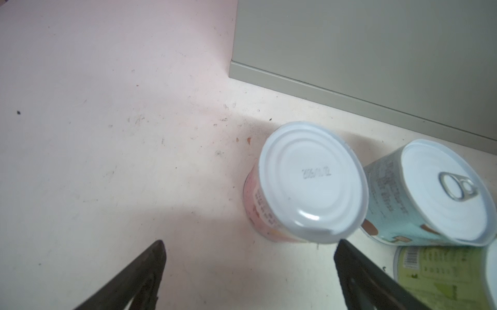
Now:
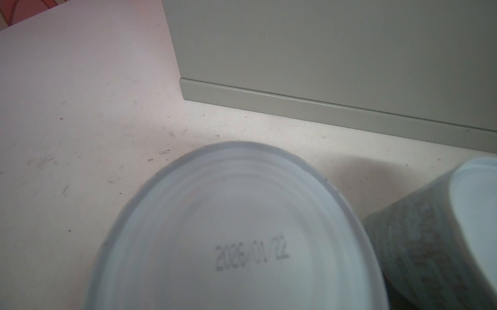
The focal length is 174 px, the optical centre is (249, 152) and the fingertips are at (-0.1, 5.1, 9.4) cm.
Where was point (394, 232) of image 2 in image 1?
[371, 175]
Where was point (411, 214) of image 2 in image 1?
[382, 165]
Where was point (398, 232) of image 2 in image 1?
[374, 175]
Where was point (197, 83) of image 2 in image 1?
[243, 67]
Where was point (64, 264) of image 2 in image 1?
[180, 186]
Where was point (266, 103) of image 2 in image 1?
[293, 88]
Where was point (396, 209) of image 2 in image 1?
[374, 164]
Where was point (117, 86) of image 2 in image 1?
[173, 59]
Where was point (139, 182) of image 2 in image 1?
[212, 140]
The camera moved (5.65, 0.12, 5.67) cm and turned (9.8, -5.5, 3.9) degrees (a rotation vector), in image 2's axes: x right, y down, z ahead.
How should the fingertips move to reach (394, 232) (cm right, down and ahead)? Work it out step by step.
Match in image 1: (371, 175)
Lens distortion: small, but non-square pixels can throw off triangulation
Depth ~ 8.1 cm
Right of the camera ~ 6.8 cm
Down from the camera ~ 3.5 cm
Offset = (right, down, depth) - fingertips = (6.8, 3.5, 8.1) - (-0.1, 5.1, 9.4) = (6.9, -1.6, -1.3) cm
Would closing now pinch that exact spot? no
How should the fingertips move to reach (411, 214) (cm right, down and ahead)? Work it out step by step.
Match in image 1: (382, 165)
Lens distortion: small, but non-square pixels can throw off triangulation
Depth ~ 7.5 cm
Right of the camera ~ 7.0 cm
Down from the camera ~ 2.5 cm
Offset = (right, down, depth) - fingertips = (7.0, 2.5, 7.5) - (-0.1, 5.1, 9.4) = (7.1, -2.6, -1.9) cm
Would closing now pinch that exact spot? no
